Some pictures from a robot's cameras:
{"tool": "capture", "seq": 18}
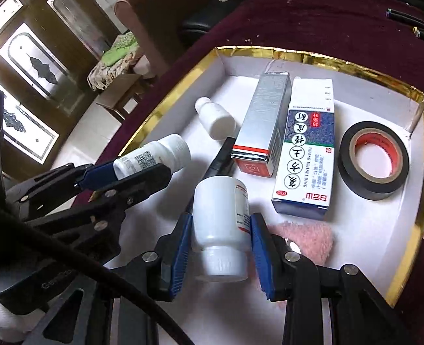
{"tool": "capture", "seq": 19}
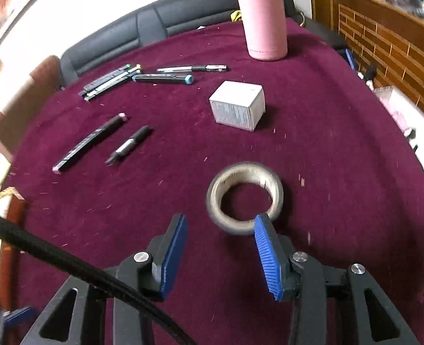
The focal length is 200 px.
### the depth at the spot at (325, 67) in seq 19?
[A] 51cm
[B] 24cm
B

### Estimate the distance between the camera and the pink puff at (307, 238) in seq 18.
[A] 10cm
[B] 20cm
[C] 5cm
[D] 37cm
A

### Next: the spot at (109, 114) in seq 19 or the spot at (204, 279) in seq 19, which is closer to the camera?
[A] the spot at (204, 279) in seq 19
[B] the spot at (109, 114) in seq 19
A

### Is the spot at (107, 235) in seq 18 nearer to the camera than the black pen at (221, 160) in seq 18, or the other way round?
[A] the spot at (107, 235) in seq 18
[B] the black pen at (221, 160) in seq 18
A

